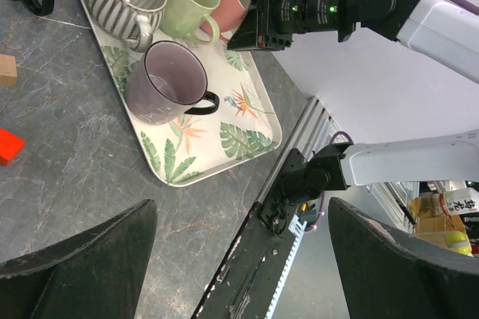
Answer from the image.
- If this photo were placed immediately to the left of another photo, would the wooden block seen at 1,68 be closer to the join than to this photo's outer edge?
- no
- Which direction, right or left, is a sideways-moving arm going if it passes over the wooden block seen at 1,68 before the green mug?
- right
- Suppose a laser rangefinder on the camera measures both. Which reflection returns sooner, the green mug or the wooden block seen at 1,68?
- the wooden block
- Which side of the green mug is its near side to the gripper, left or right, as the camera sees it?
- right
